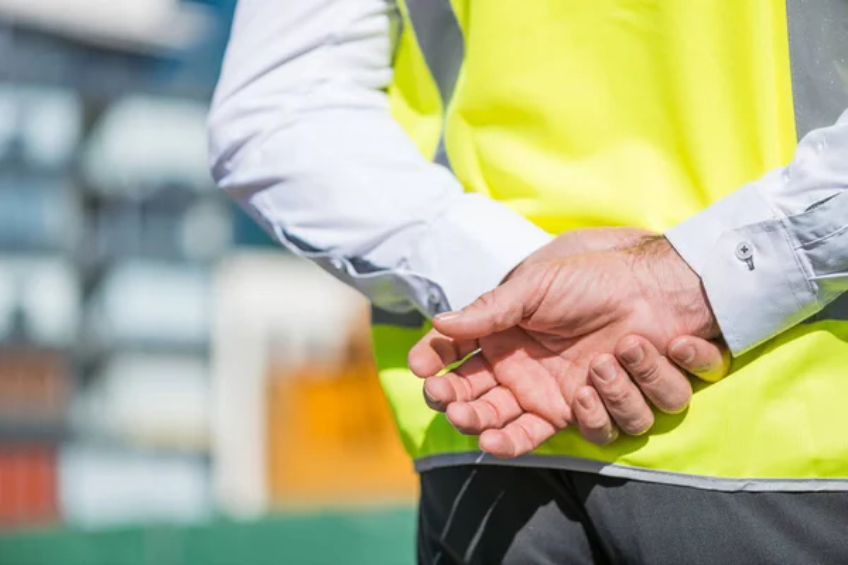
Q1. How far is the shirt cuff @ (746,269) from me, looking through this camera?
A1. That's 107.1 cm.

